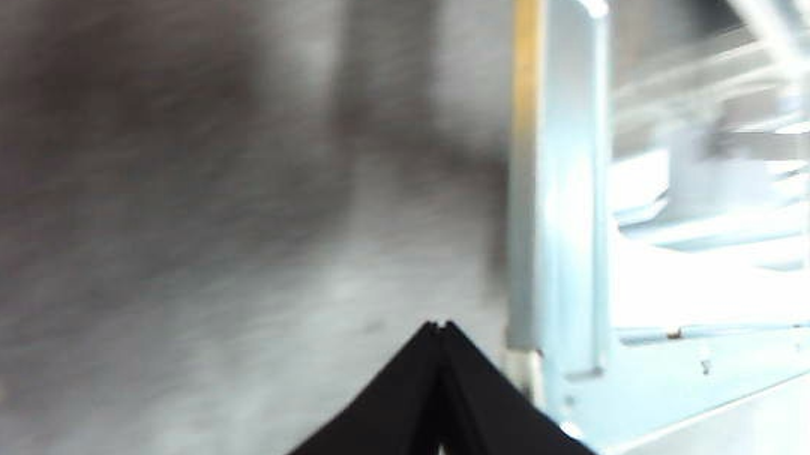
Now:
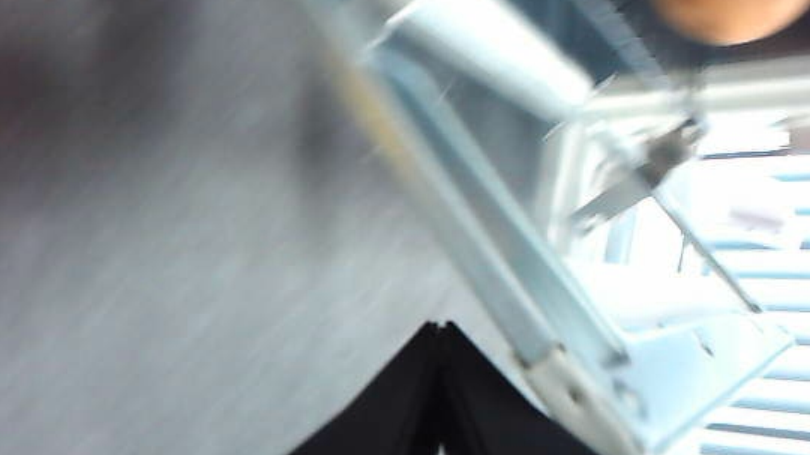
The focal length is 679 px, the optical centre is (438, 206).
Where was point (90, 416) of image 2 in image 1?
[339, 262]
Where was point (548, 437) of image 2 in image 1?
on the gripper
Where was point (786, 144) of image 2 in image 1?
out of view
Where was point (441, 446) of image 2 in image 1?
on the gripper
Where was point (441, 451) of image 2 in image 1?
on the gripper
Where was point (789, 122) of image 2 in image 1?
out of view
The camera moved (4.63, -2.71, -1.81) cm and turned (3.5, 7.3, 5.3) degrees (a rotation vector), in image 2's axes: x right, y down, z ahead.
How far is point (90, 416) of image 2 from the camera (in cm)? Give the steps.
In image 1: (339, 262)
Lens distortion: small
Corrected for the turn = (339, 262) rotated by (-3.5, -7.3, -5.3) degrees = (255, 319)
Shift in x = 255 − 90 = 165 px
Pixels from centre = 255 − 438 = -183 px
Depth = (focal length × move right − pixels from centre × move ahead) ÷ shift = (679 × 4.63 − (-183) × (-1.81)) ÷ 165 = (3143.77 − 331.23) ÷ 165 = 2812.54 ÷ 165 = 17.0 cm
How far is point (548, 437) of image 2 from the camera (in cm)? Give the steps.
In image 1: it moves with the camera, so can't triangulate
Depth ≈ 8.7 cm
